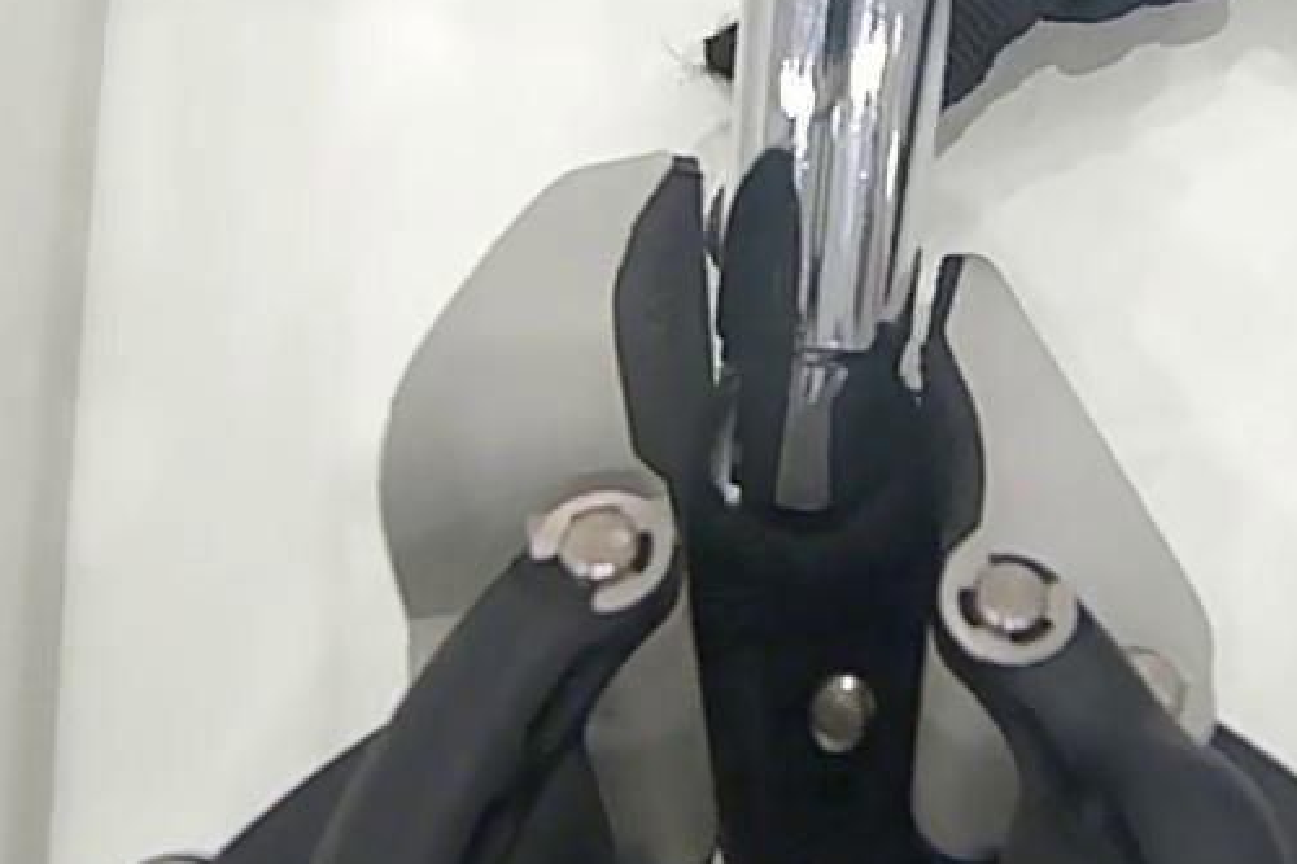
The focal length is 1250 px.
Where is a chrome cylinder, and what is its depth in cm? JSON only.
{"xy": [839, 40], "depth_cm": 11.3}
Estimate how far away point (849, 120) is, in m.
0.114
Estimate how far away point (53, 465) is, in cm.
13.7
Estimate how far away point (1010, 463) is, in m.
0.101
